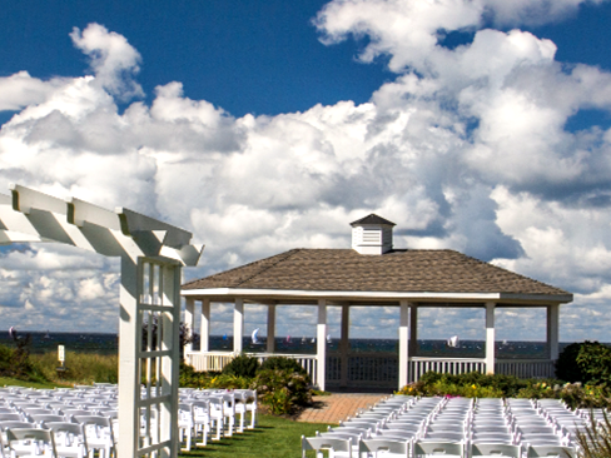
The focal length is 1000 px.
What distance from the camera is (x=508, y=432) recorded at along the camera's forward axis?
36.7 feet

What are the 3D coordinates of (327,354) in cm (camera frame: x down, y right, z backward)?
(331, 55, -2647)

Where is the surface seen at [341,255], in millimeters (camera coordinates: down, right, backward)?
(792, 1003, -29487)

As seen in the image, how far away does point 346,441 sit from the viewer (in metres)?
9.49

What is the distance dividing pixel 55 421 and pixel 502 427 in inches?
202

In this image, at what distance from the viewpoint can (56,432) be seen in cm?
1109

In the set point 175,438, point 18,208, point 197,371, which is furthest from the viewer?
point 197,371

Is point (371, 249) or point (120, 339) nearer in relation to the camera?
point (120, 339)

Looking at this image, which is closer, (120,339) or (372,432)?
(120,339)

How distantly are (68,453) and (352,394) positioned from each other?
14447mm

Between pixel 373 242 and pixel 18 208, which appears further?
pixel 373 242

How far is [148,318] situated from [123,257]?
794mm

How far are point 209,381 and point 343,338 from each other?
691cm

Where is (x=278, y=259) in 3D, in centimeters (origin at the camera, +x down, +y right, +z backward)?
(90, -81, -2928)

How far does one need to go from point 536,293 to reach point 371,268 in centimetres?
461

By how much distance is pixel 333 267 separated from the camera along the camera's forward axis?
28138 mm

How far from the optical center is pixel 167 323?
632cm

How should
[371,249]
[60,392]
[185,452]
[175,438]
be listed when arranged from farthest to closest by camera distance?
[371,249], [60,392], [185,452], [175,438]

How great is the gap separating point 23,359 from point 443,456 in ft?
65.5

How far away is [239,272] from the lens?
27.6 metres

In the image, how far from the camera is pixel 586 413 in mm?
14281

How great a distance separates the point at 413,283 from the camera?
85.9ft

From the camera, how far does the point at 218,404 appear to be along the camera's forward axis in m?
16.0
